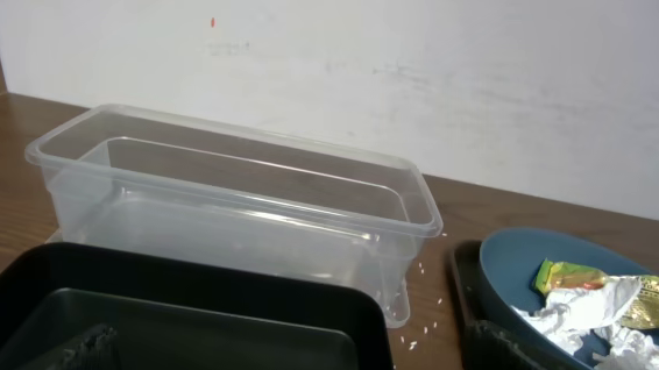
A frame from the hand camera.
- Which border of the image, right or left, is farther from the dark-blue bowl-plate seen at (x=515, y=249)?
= left
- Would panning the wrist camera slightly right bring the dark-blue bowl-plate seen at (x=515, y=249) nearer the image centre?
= yes
